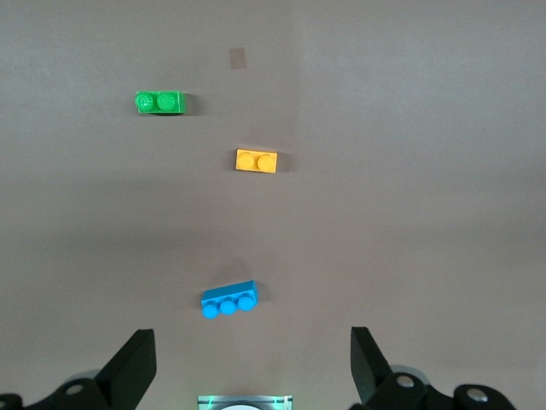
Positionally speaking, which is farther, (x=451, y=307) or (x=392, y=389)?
(x=451, y=307)

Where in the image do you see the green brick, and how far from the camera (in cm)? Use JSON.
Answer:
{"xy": [159, 102], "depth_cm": 48.0}

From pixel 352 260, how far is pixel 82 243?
19.14 inches

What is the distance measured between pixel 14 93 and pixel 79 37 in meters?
0.139

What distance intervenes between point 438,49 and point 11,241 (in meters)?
0.787

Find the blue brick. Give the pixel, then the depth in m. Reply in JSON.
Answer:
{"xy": [229, 301], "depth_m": 0.566}

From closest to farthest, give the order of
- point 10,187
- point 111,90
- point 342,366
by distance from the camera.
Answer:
point 111,90
point 10,187
point 342,366

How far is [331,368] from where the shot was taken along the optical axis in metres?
0.666

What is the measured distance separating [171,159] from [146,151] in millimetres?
42

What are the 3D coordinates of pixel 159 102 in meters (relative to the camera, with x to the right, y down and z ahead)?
(-0.170, -0.155, 0.480)

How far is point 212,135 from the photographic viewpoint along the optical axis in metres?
0.543

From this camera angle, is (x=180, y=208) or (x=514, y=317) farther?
(x=514, y=317)

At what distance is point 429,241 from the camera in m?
0.599

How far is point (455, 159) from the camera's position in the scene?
0.562 metres

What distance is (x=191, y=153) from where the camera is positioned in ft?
1.802

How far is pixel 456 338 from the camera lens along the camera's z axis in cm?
65.6

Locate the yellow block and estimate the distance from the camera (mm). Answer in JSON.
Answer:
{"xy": [256, 161], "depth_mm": 519}

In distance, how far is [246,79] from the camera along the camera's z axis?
0.520m

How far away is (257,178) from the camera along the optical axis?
0.563 m

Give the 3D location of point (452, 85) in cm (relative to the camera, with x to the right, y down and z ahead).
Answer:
(28.7, -19.9, 53.1)
